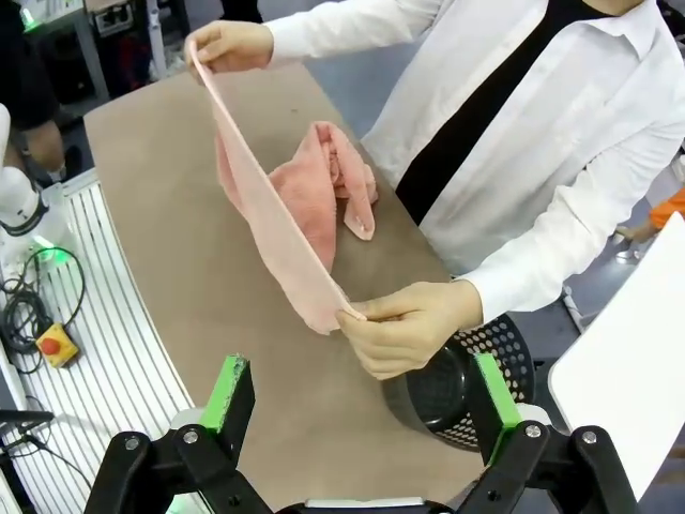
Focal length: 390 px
What is the Euclidean distance between the point at x=645, y=315 and the point at x=339, y=209 (cm)? A rough figure will do. Answer: 103 centimetres
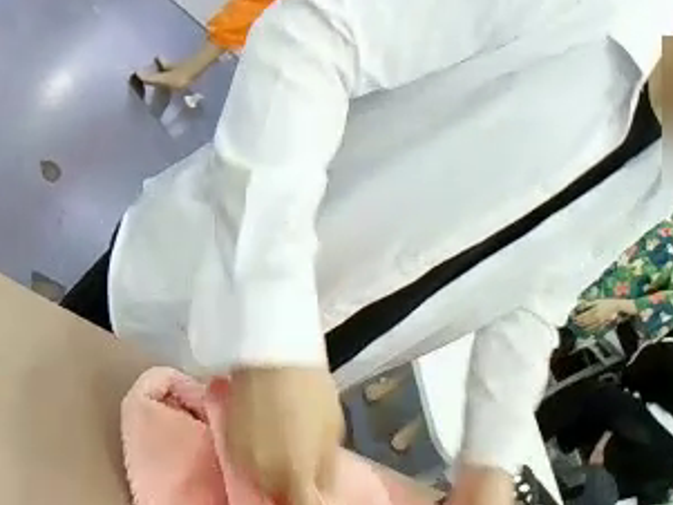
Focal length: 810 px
What is the Euclidean distance between the point at x=79, y=132 and the point at x=600, y=137 (cm)? A rough figure will do. Answer: 205 centimetres
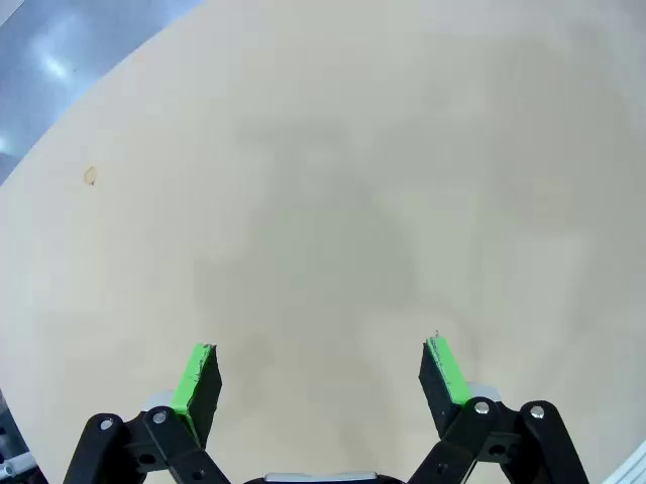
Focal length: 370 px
What is the Euclidean distance between the point at x=417, y=170 and the point at x=154, y=102 (cm)? A rough figure will do. Answer: 23 centimetres
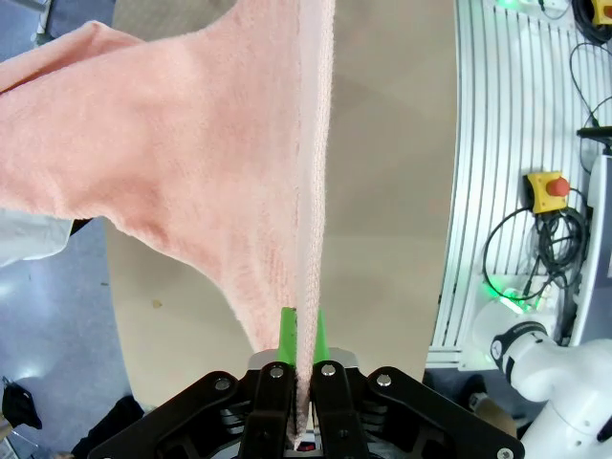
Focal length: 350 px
What is the Euclidean distance between the point at x=114, y=372 and the point at x=544, y=421 (cm)? A rough figure will do. Answer: 200 centimetres
